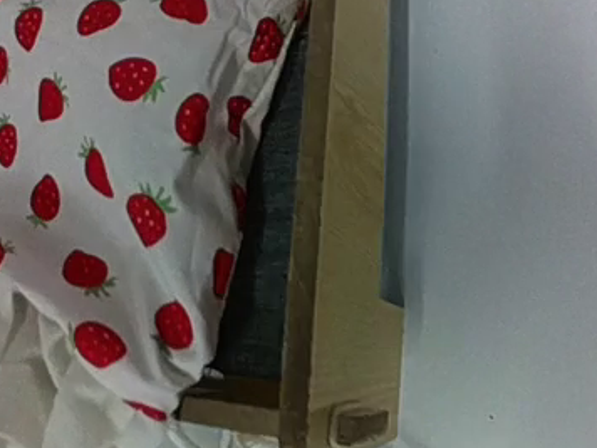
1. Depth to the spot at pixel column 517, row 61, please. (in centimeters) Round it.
27 cm
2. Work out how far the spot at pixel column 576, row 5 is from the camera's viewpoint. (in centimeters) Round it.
26 cm
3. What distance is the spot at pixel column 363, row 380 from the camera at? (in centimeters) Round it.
21 cm
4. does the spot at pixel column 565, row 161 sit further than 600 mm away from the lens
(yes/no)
No
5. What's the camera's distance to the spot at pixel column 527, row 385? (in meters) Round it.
0.23 m
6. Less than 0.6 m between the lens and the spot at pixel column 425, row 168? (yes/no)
Yes
